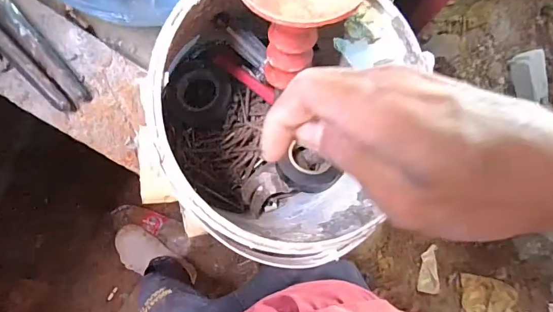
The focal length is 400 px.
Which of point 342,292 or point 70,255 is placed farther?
point 70,255

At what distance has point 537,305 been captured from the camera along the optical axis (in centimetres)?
167.5

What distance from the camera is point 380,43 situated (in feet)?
0.983

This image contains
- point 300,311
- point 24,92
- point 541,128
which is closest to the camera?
point 541,128

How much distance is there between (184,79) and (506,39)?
1.584 metres

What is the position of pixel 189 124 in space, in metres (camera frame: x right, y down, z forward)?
(-0.082, -0.030, 0.374)

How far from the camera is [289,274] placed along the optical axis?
659mm

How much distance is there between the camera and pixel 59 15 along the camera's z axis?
37.3 centimetres

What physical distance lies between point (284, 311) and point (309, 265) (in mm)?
281

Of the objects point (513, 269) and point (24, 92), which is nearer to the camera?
point (24, 92)

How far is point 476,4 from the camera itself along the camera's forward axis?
152.1 centimetres

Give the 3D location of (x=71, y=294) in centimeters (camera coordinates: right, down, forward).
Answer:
(-66.1, 44.5, 126.1)

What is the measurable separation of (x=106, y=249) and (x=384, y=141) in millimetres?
1324

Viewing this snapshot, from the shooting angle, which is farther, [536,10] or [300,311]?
[536,10]

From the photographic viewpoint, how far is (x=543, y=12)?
65.19 inches

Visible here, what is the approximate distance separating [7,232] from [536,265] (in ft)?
6.265

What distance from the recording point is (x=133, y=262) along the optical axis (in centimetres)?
125.3

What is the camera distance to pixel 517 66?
62.20 inches

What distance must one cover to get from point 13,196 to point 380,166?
1.304m

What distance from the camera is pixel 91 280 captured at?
4.218ft

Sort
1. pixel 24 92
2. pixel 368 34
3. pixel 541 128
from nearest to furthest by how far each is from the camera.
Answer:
pixel 541 128 → pixel 368 34 → pixel 24 92

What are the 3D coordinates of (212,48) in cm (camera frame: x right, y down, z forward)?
(-5.8, -9.6, 36.0)

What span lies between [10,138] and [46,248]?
1.172ft
